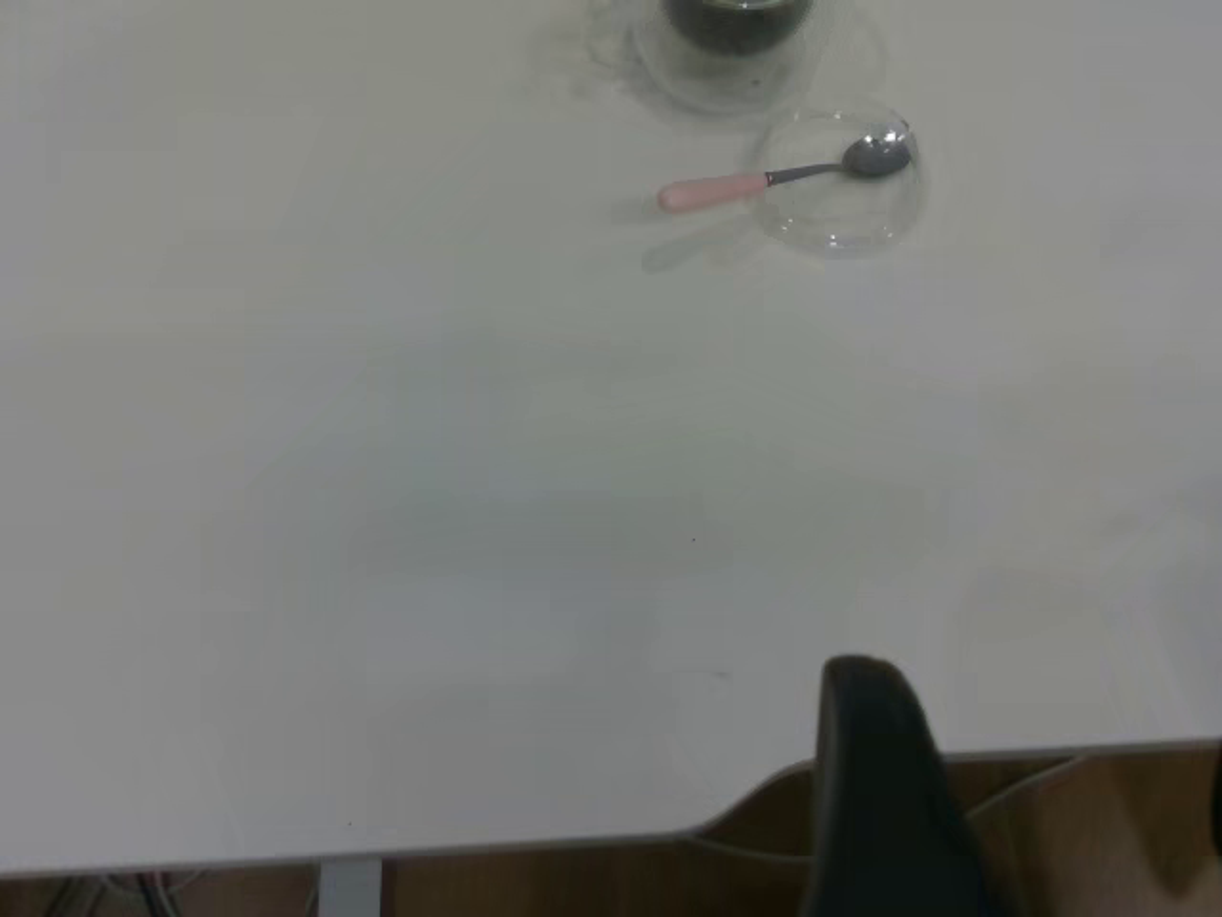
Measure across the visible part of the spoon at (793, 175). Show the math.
True size ~ 12.3 cm
Opposite edges: (664, 208), (908, 147)
Apparent size = sqrt((908 - 664)**2 + (208 - 147)**2) = 252 px
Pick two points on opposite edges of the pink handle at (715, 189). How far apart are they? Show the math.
True size ~ 5.3 cm
Opposite edges: (660, 201), (766, 180)
Apparent size = sqrt((766 - 660)**2 + (201 - 180)**2) = 108 px
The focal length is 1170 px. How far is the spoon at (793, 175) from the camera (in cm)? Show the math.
Depth = focal length * true size / apparent size = 1170 * 12.3 / 252 = 57.1 cm
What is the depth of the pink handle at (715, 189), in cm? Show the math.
Depth = focal length * true size / apparent size = 1170 * 5.3 / 108 = 57.4 cm
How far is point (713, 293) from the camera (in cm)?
54.7
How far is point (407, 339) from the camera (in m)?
0.537
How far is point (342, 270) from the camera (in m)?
0.552
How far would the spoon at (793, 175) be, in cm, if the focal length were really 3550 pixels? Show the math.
Depth = focal length * true size / apparent size = 3550 * 12.3 / 252 = 173.3 cm
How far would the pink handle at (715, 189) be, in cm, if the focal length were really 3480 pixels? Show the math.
Depth = focal length * true size / apparent size = 3480 * 5.3 / 108 = 170.8 cm
